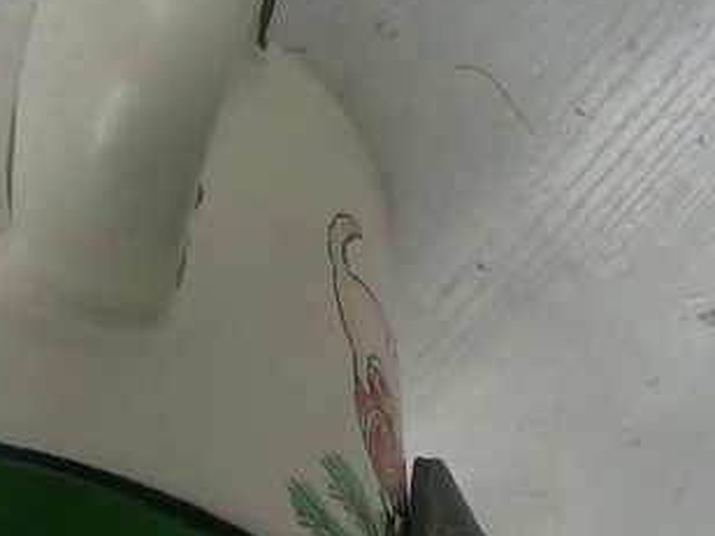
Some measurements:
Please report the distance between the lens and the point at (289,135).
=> 14.9 cm.
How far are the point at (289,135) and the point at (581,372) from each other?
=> 9.8 cm.
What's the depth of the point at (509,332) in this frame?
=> 20.7 cm.
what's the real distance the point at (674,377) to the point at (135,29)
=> 16.2 cm.
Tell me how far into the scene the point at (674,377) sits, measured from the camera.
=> 20.7 cm.
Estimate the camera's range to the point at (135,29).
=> 8.1 cm.
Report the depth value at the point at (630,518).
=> 22.6 cm.
